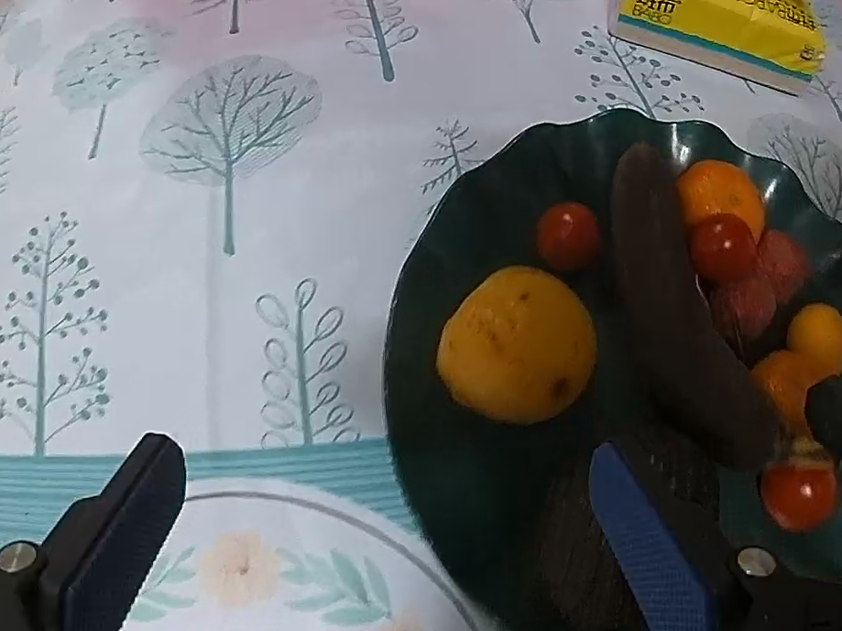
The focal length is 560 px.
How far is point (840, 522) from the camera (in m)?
0.161
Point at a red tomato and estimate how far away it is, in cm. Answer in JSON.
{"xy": [569, 239], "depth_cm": 21.1}
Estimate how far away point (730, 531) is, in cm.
17.9
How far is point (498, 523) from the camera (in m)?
0.181
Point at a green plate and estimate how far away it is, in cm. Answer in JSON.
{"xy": [473, 479], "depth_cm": 18.8}
